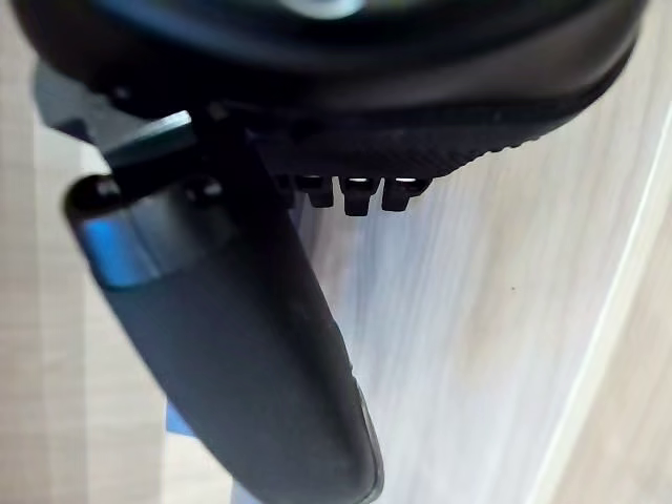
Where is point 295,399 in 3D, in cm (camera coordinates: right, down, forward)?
(-0.9, 2.7, 6.0)

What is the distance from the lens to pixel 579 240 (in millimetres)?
124

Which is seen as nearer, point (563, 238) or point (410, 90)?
point (410, 90)

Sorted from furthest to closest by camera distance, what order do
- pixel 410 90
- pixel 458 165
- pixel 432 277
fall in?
1. pixel 432 277
2. pixel 458 165
3. pixel 410 90

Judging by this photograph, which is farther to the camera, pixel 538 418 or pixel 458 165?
pixel 538 418

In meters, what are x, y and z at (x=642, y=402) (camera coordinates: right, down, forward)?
(0.114, 0.056, 0.119)

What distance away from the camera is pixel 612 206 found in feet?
0.381

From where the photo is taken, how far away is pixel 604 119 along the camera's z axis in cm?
11.4

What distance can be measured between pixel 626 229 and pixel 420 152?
0.334 feet

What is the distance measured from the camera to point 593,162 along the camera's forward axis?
118 mm

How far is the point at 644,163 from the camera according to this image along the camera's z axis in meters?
0.109

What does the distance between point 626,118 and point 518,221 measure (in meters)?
0.049

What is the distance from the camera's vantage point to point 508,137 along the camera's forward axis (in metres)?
0.058

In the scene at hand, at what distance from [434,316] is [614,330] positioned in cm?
7.8

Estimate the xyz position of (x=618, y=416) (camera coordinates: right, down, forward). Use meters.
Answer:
(0.109, 0.064, 0.124)

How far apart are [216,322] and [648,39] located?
0.157 meters

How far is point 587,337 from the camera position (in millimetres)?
126

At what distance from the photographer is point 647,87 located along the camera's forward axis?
0.347 ft

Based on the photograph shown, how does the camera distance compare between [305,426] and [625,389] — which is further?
[625,389]

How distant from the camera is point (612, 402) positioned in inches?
4.91

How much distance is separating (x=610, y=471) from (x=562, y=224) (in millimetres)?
105

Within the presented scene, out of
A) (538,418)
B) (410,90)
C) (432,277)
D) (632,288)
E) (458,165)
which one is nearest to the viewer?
(410,90)

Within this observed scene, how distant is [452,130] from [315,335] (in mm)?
45
